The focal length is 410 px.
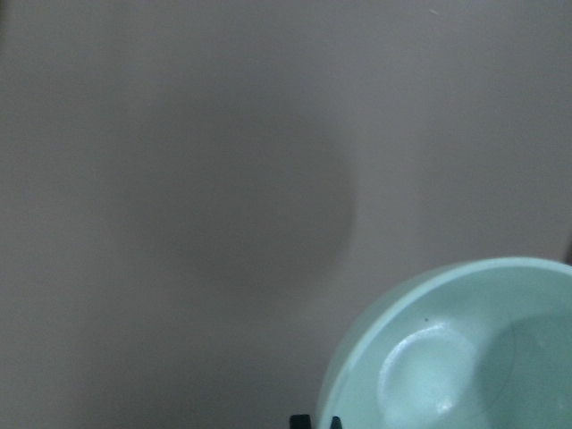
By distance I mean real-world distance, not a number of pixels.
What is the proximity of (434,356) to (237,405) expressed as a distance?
0.135 m

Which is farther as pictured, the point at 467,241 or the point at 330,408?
the point at 467,241

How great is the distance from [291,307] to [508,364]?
124 mm

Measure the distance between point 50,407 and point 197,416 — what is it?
0.280ft

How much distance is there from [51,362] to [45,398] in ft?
0.072

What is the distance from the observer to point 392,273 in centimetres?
27.8

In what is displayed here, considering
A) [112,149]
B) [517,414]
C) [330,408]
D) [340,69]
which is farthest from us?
[340,69]

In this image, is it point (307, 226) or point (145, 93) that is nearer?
point (145, 93)

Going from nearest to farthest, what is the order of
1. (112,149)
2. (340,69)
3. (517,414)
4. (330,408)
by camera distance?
(330,408) < (517,414) < (112,149) < (340,69)

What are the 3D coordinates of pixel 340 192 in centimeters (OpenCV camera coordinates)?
(3.5, -1.5, 26.3)

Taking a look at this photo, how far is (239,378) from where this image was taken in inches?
10.38

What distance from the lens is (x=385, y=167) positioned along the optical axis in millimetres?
268

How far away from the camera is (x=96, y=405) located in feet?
0.806

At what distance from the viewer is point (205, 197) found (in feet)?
0.802

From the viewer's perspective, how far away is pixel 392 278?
27.9 centimetres

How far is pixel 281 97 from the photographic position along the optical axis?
24.8 centimetres

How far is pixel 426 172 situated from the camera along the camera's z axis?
275mm

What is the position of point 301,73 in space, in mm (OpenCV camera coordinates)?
(9, -86, 249)

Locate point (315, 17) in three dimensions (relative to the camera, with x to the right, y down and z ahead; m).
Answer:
(0.017, -0.118, 0.247)

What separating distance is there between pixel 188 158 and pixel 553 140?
25.3 centimetres

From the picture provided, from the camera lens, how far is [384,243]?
274 millimetres

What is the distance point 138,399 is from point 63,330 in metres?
0.061
